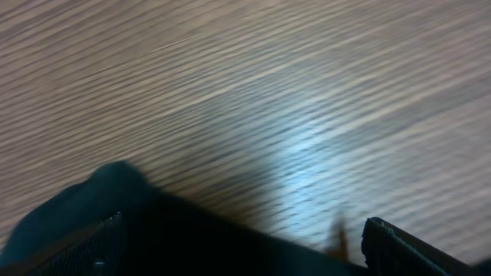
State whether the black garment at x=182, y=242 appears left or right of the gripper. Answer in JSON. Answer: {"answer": "left"}
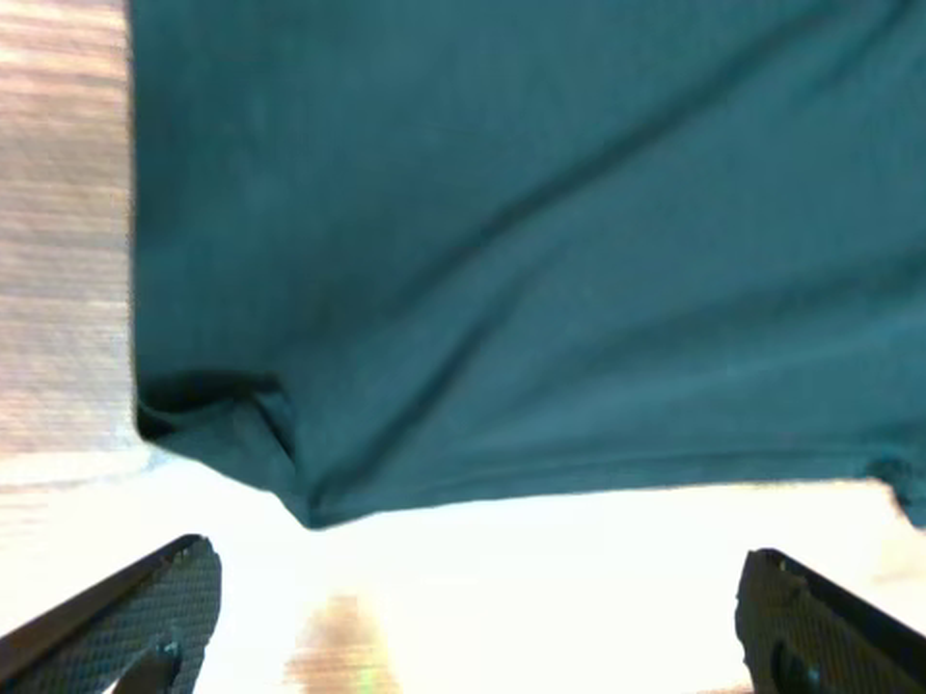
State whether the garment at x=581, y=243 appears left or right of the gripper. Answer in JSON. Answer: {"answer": "right"}
